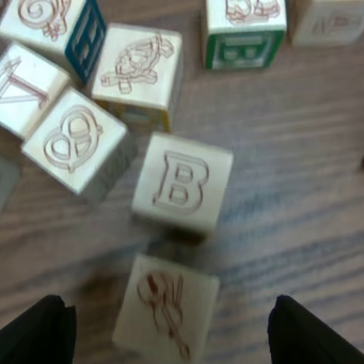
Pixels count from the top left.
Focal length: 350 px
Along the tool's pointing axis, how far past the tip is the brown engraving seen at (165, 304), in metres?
0.018

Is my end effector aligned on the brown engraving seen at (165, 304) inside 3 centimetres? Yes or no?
Yes

